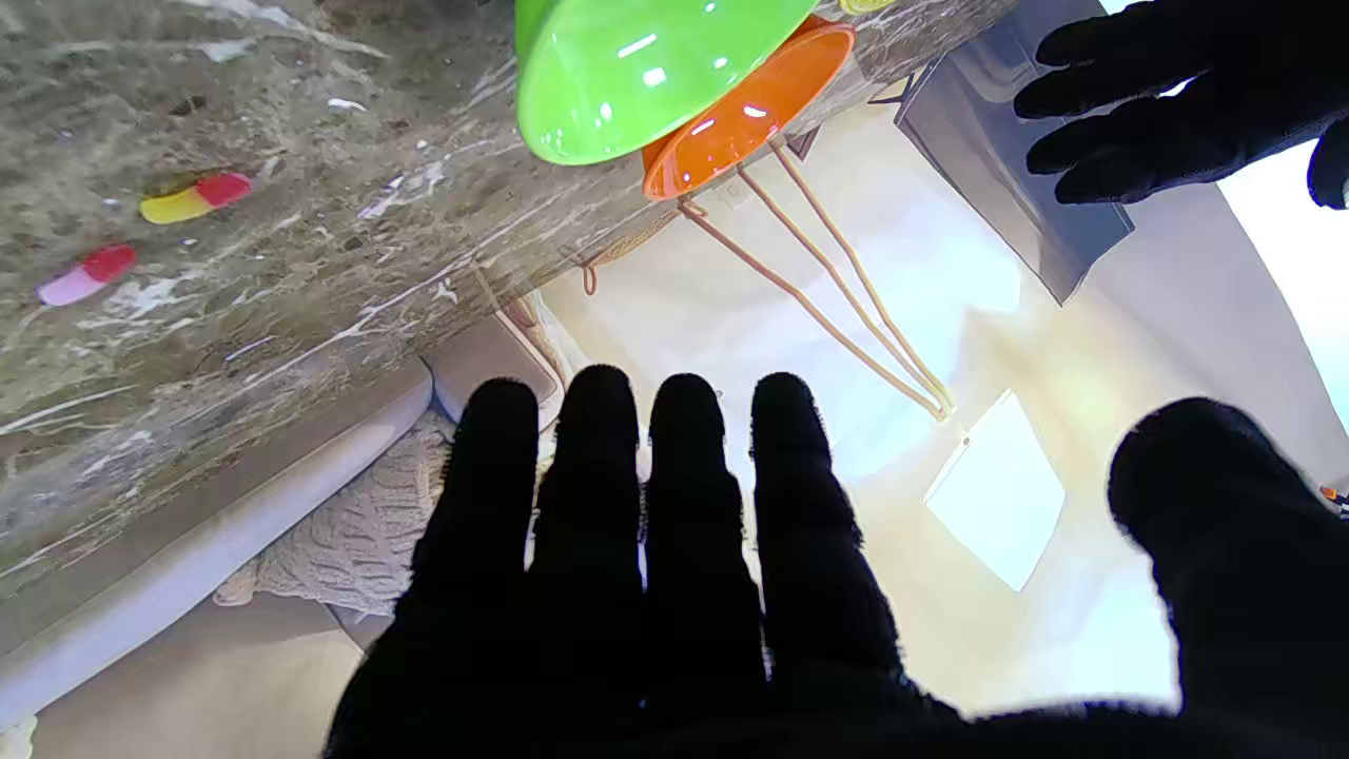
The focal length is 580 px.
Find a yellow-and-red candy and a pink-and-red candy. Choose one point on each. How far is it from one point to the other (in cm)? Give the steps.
Yellow-and-red candy: pixel (196, 197), depth ≈ 19.5 cm
Pink-and-red candy: pixel (83, 274), depth ≈ 19.4 cm
Offset across the image ≈ 4.7 cm
Depth offset = 19.5 - 19.4 = 0.1 cm
Total distance = sqrt(offset across the image^2 + depth offset^2) = sqrt(4.7^2 + 0.1^2) = 4.7 cm
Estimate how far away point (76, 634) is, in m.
0.422
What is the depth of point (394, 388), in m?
0.528
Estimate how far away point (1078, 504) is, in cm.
69.9
